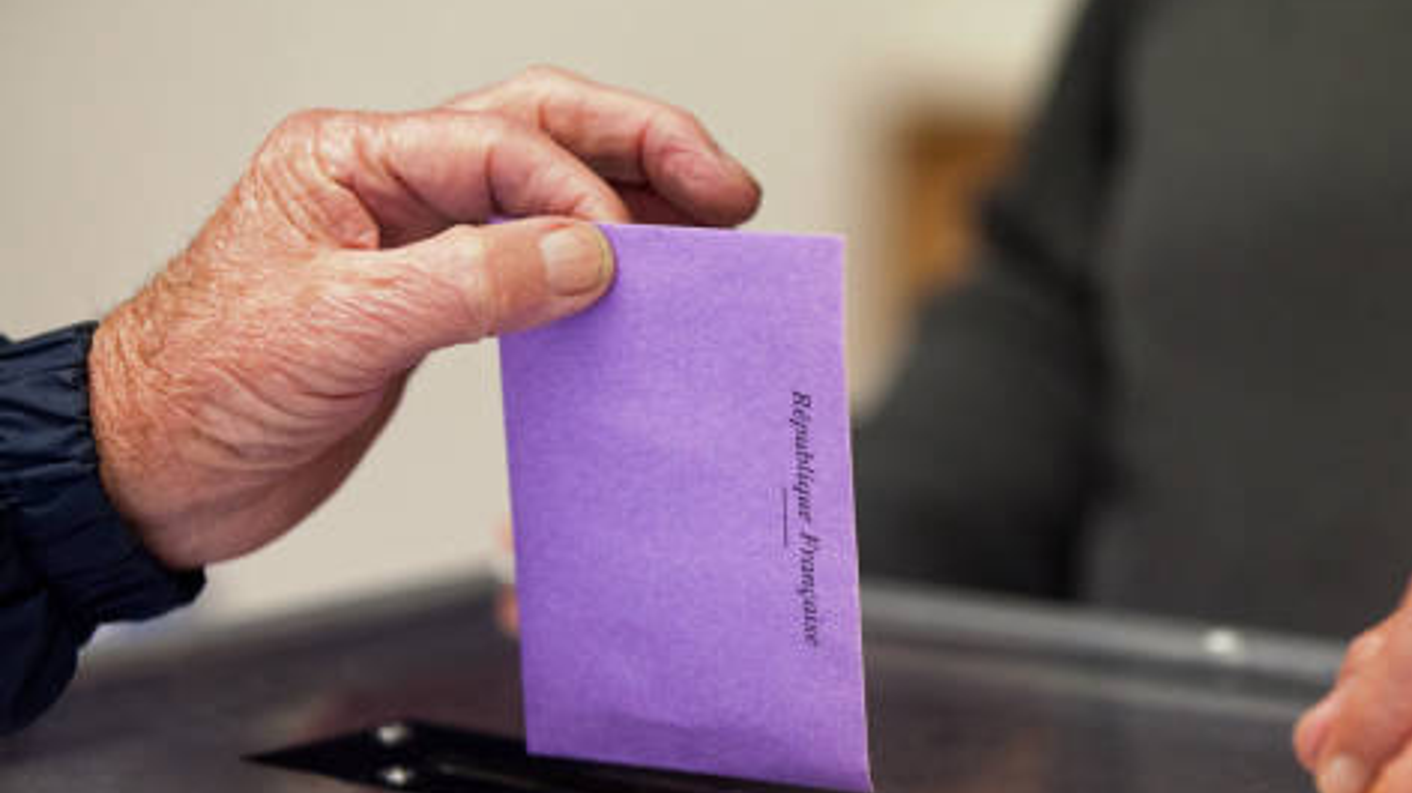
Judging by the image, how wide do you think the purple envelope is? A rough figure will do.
80 mm.
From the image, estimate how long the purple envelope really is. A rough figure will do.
129 mm.
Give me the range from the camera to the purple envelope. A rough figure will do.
872 mm.
